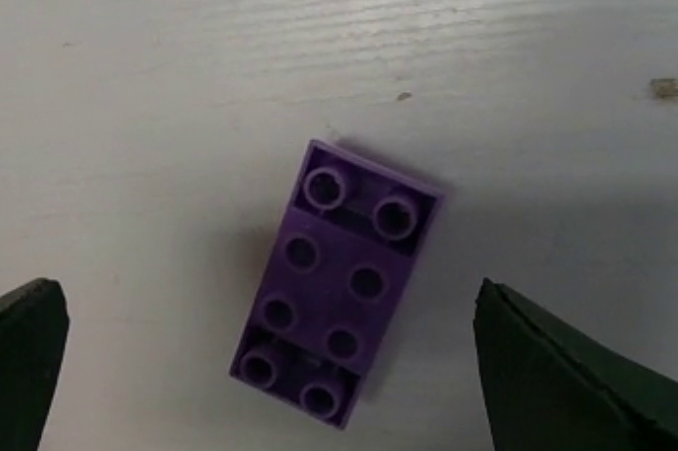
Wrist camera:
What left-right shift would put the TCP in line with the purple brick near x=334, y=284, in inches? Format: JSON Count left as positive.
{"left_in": -0.5}
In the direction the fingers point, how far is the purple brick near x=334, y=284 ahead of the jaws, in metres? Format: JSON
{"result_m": 0.017}
